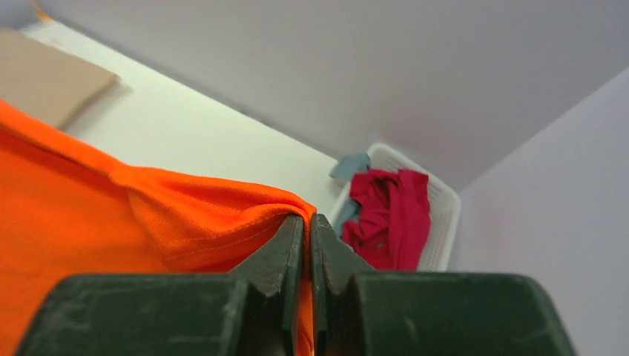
Camera distance of the tan shirt at <44, 81>? A rough figure will do.

approximately 684 millimeters

Tell me the distance between the grey-blue shirt at <350, 165> and the crimson shirt at <389, 215>. A rough figure will do.

approximately 147 millimeters

Is it the case that the white lattice basket at <445, 215> lies farther from the camera than the spot at <601, 76>? (yes/no)

yes

In this picture, how far from the camera is the crimson shirt at <389, 215>? A rough figure will do.

approximately 700 millimeters

In the actual world, the white lattice basket at <445, 215> is how far from the spot at <175, 155>? A rough figure will do.

approximately 656 millimeters

the depth at the grey-blue shirt at <350, 165>? A rough figure will do.

approximately 754 millimeters

For the spot at <230, 109> and the spot at <361, 164>, whose distance to the camera is larger?

the spot at <230, 109>

